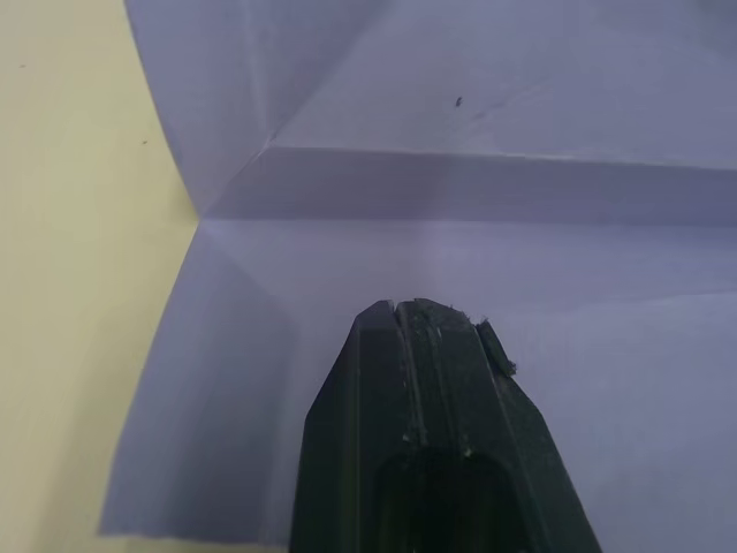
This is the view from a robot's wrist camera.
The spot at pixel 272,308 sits 9.8 cm from the camera.
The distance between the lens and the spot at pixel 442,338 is 7.0 cm.
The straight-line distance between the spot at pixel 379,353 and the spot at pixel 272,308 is 4.0 cm.
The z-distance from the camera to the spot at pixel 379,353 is 6.6 cm.
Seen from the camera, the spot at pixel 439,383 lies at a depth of 6.2 cm.
